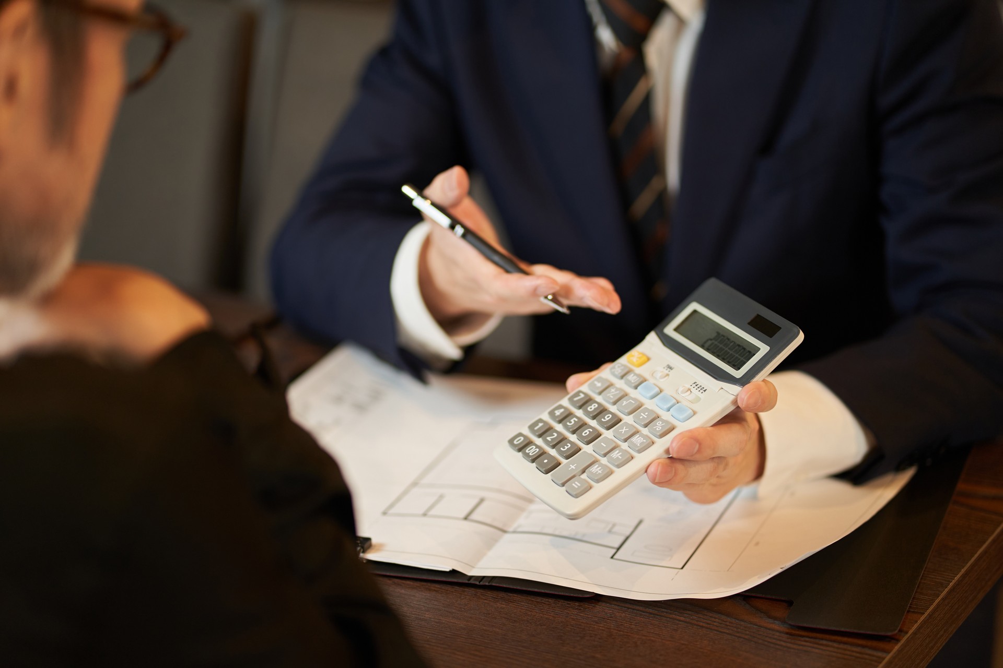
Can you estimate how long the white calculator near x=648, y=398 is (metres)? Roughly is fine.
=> 0.17
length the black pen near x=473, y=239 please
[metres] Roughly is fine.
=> 0.13
